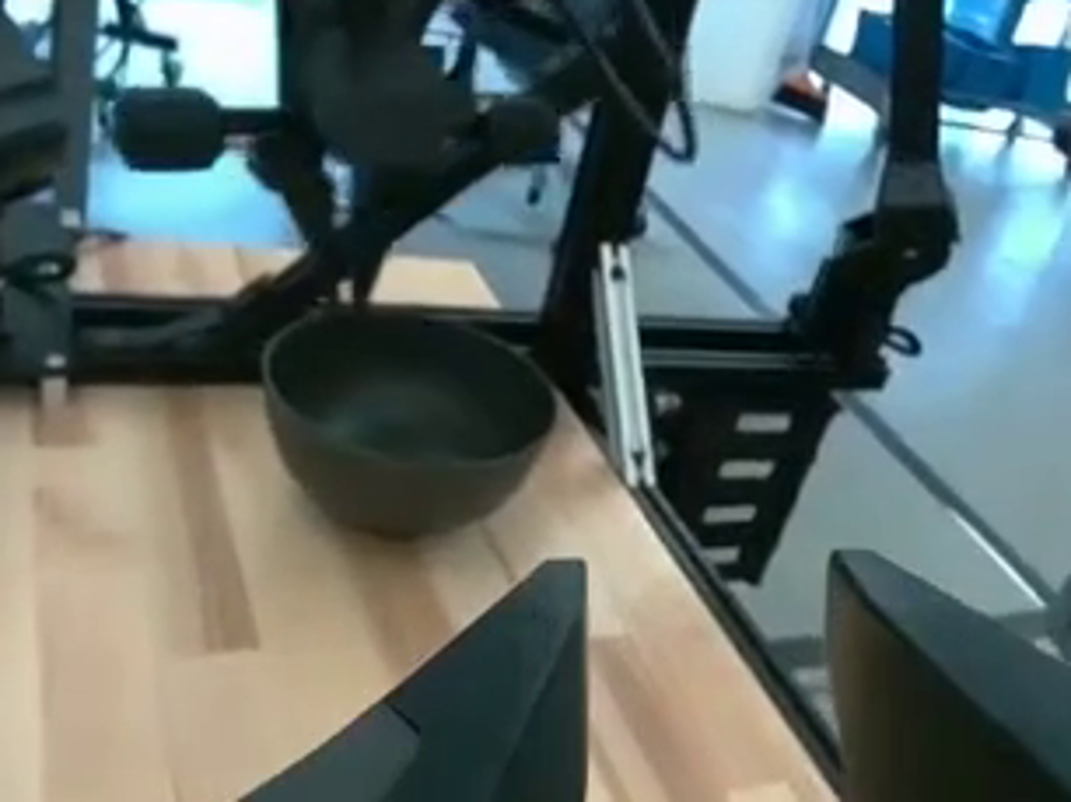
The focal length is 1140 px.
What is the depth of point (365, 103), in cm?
43.7
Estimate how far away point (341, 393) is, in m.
0.613
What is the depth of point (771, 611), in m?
2.107
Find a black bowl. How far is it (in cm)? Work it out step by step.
Pixel: (414, 411)
Endpoints: (271, 425), (551, 425)
Span in pixels = 551 - 271 = 280 px
Actual span: about 14.4 cm
Distance from the camera = focal length * actual span / span in pixels = 1140 * 14.4 / 280 = 58.6 cm
